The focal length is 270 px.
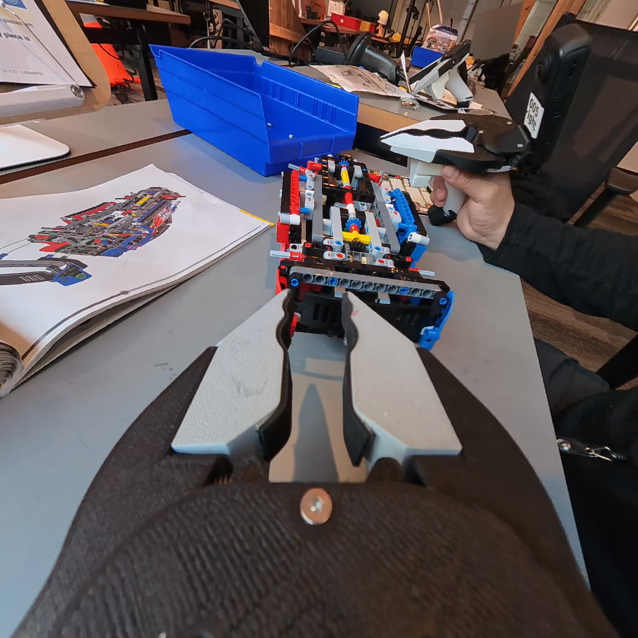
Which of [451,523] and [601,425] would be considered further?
[601,425]

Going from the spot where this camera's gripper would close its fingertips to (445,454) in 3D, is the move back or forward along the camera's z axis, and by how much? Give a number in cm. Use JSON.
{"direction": "back", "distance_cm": 9.0}

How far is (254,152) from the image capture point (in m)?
0.402

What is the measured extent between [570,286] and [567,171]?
3.247 feet

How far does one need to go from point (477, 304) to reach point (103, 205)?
16.64 inches

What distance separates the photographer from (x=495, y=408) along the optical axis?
0.210 metres

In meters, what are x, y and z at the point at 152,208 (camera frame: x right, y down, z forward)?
(-0.190, -0.126, 0.305)

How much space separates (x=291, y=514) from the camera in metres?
0.049

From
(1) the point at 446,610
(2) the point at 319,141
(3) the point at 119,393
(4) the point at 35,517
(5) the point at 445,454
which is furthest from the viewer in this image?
(2) the point at 319,141

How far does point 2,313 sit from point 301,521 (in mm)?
234

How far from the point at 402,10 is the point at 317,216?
23.570 feet

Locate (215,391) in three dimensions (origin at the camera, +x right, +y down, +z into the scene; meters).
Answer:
(-0.030, 0.021, 0.077)

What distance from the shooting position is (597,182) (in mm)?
961

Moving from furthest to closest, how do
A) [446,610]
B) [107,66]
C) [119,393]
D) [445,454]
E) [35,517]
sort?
[107,66], [119,393], [35,517], [445,454], [446,610]

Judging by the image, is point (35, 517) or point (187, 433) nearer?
point (187, 433)

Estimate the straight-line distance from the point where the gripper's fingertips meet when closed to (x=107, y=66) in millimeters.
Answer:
3190

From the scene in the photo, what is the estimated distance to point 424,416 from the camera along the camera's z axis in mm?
71

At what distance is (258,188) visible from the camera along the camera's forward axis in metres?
0.389

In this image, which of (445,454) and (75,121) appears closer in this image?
(445,454)

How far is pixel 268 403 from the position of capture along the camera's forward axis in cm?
7.4

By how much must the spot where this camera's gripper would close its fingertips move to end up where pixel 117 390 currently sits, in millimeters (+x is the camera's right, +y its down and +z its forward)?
(-128, 60, 18)

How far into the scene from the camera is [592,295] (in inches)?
13.31

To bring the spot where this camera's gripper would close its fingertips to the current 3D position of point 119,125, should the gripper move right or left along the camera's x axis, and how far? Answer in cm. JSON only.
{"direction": "left", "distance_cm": 33.7}

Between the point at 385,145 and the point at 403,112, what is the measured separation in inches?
12.89

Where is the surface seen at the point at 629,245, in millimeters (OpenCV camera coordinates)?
(372, -88, 320)

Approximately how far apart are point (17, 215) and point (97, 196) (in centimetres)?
8.1

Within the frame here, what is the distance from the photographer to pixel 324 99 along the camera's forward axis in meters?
0.494
